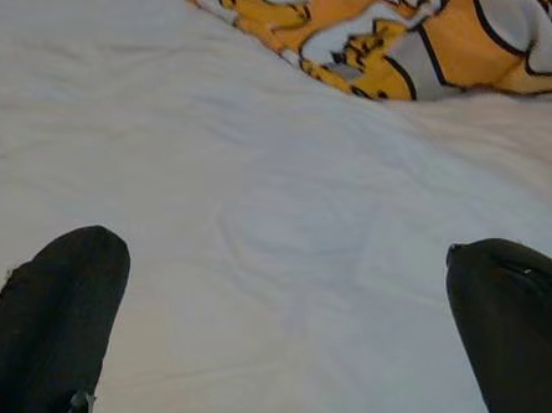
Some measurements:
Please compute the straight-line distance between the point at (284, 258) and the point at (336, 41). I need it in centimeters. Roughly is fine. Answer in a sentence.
Between the point at (284, 258) and the point at (336, 41), the distance is 33 cm.

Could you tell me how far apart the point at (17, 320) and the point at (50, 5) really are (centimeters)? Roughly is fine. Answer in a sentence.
The point at (17, 320) and the point at (50, 5) sit about 91 cm from each other.

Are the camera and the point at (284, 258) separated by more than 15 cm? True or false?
True.

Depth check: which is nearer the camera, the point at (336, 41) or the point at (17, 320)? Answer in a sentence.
Of the point at (336, 41) and the point at (17, 320), the one in front from the camera's view is the point at (17, 320).

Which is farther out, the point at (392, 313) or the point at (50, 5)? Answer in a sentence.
Given the point at (392, 313) and the point at (50, 5), the farther one from the lens is the point at (50, 5).

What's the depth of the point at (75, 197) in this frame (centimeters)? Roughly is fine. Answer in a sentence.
The camera sees the point at (75, 197) at a depth of 43 cm.

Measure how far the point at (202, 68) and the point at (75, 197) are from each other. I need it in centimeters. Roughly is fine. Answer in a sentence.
Taking depth into account, the point at (202, 68) and the point at (75, 197) are 24 cm apart.

